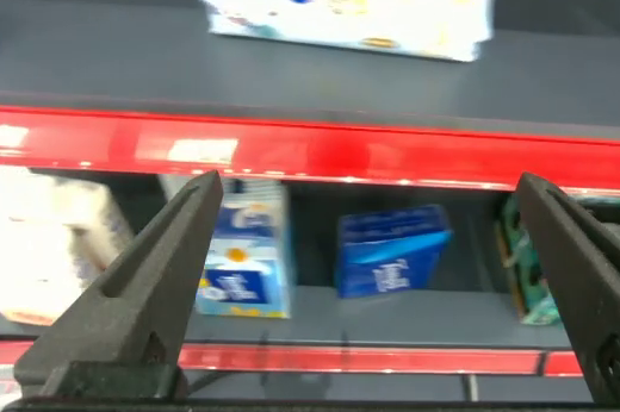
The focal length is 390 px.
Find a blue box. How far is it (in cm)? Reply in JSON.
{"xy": [392, 251], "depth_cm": 53.9}
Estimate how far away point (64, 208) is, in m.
0.52
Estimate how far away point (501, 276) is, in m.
0.66
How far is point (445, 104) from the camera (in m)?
0.28
